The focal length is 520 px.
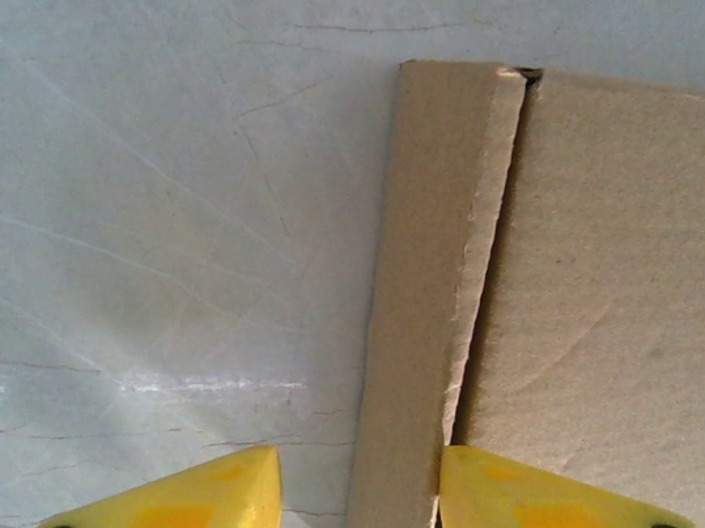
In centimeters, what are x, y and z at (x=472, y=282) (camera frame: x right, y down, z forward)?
(2.0, 0.3, 8.7)

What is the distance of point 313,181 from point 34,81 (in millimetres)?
53

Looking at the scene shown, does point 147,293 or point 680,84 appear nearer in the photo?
point 147,293

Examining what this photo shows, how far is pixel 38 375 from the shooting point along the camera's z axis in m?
0.107

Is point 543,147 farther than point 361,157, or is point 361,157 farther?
point 361,157

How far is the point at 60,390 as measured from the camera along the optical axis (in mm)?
109

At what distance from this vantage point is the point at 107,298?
106mm

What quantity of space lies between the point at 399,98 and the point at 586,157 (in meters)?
0.039

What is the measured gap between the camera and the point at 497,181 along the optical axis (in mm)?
83

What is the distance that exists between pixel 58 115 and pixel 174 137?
0.065ft

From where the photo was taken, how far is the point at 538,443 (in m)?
0.106

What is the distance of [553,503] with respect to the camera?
67 millimetres

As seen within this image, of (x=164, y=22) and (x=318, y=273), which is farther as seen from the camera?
(x=318, y=273)

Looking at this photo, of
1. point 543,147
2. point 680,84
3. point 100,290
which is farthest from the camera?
point 680,84

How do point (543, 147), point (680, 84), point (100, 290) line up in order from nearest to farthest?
point (543, 147), point (100, 290), point (680, 84)

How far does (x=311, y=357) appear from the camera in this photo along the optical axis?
125 mm

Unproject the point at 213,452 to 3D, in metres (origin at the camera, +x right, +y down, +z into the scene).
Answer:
(-0.034, 0.047, 0.126)

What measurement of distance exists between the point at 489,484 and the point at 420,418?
2.6 centimetres

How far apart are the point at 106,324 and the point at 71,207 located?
26mm

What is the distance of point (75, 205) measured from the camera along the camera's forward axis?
0.322 feet

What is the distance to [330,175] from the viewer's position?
11.1cm

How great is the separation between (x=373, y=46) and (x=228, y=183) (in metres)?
0.040

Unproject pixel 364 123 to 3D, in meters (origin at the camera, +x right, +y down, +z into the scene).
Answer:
(0.003, -0.030, 0.109)
